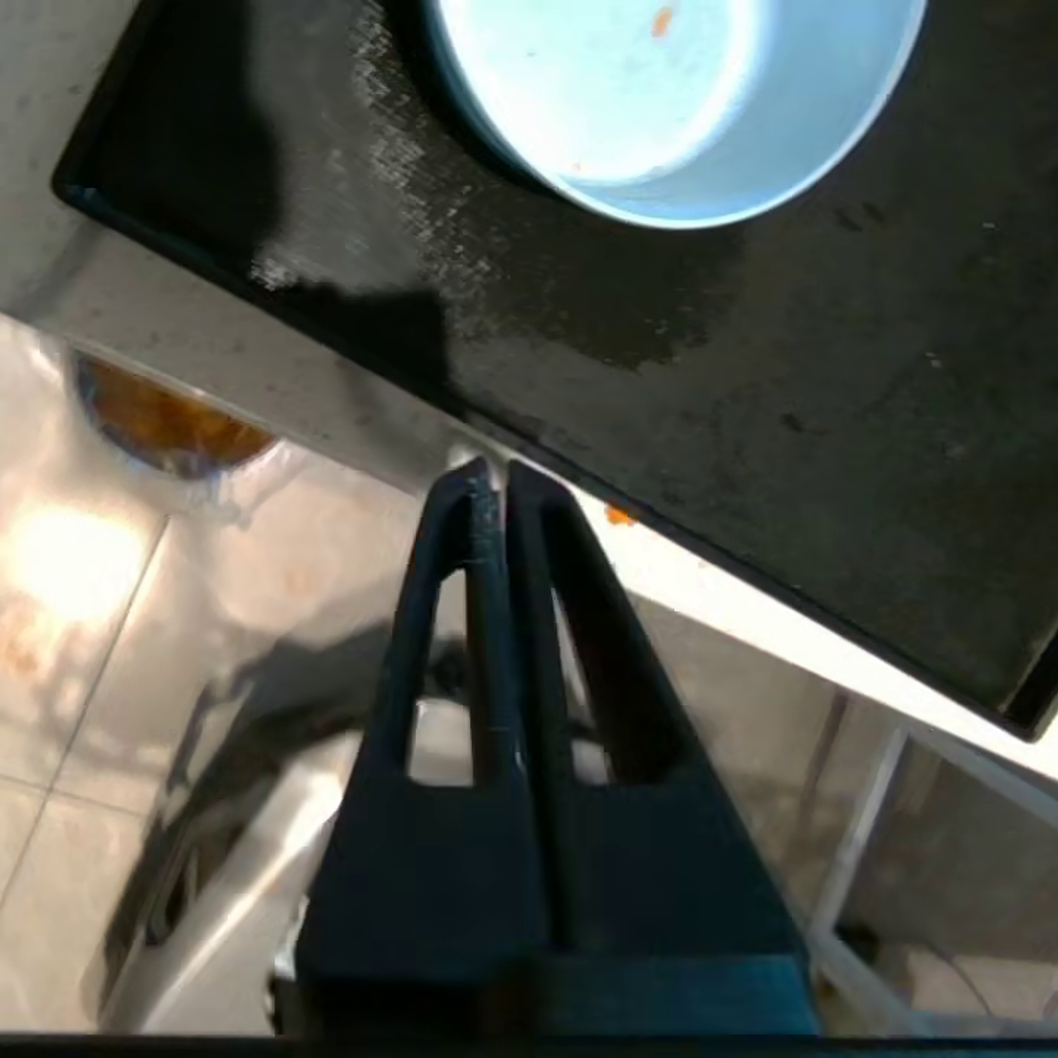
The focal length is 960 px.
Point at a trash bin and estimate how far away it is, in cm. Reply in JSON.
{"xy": [165, 426], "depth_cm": 80.7}
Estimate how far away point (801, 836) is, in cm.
144.3
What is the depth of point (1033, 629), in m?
0.34
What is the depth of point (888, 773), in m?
1.34
